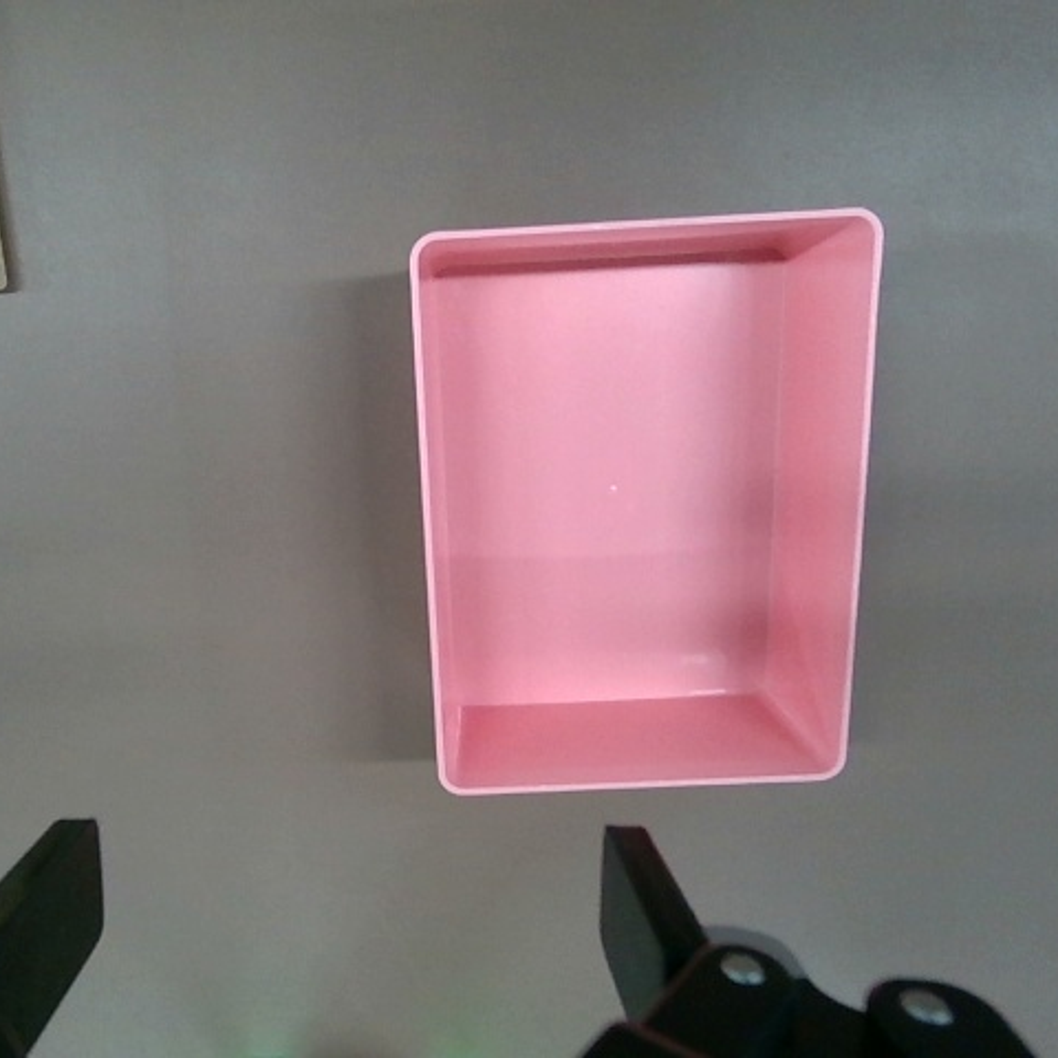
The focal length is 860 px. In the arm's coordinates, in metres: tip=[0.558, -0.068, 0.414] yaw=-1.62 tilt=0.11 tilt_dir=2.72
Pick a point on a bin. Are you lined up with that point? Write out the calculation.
Bin: at (644, 494)
Spot straight below the gripper: (419, 489)
Offset right in the image ≈ 0.148 m
Offset up in the image ≈ -0.004 m
Image right, in the arm's axes = (cos(yaw), sin(yaw)) = (cos(-1.62), sin(-1.62)) = (-0.049, -0.999)
Image up, in the arm's axes = (-sin(yaw), cos(yaw)) = (0.999, -0.049)
Move = offset right * image right + offset up * image up = 0.148 * (-0.049, -0.999) + (-0.004) * (0.999, -0.049) = (-0.011, -0.148) m
Goal = tip + move = (0.558, -0.068) + (-0.011, -0.148) = (0.547, -0.216) m
Length of the move = sqrt((-0.011)^2 + (-0.148)^2) = 0.148 m
Lined up (within 0.02 m)? 0.148 >= 0.02, so no
